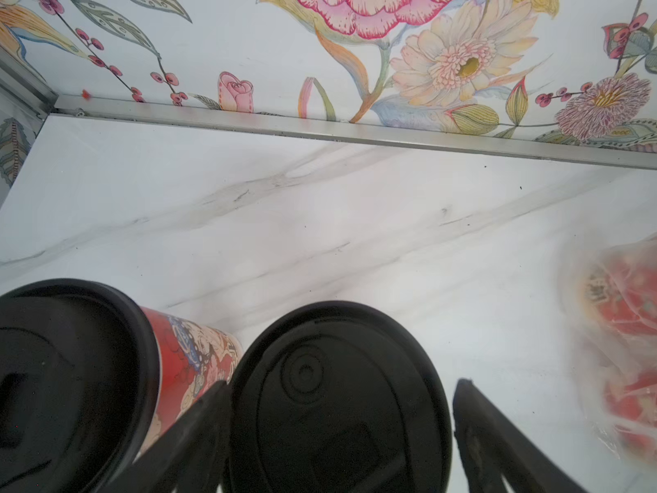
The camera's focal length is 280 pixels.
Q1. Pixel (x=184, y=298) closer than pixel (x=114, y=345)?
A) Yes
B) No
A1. B

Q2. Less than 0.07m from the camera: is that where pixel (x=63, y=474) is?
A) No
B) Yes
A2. A

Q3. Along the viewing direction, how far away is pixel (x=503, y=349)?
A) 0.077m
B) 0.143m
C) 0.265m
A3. C

